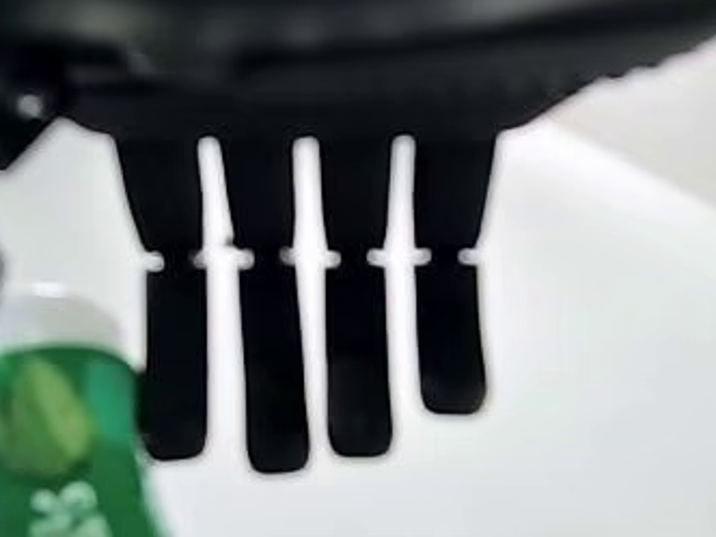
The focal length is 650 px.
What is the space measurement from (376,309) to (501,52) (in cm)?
9.5

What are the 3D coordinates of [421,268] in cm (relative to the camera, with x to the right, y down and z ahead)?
(1.2, 0.0, 12.6)

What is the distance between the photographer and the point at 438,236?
0.399ft

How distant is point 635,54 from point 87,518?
0.287 ft

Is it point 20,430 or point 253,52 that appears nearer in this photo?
point 253,52

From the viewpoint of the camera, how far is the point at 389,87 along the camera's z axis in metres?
0.065

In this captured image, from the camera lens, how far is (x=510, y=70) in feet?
0.209

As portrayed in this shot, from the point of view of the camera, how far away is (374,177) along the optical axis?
11.1cm

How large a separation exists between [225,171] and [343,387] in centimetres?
6.9

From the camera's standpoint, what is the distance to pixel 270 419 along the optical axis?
0.467 feet

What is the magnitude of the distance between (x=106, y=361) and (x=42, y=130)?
2.00 inches

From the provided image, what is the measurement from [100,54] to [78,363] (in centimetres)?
5.8

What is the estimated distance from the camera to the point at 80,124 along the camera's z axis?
66mm

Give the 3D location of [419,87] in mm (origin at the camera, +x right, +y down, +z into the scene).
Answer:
(6, -18, 65)

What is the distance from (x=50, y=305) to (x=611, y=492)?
2.814 feet

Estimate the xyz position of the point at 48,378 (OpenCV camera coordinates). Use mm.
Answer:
(-46, 17, 95)

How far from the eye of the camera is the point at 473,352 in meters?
0.122

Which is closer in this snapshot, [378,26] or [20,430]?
[378,26]

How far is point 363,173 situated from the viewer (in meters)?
0.111

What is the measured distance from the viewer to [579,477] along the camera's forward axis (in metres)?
0.838

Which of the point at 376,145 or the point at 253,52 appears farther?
the point at 376,145
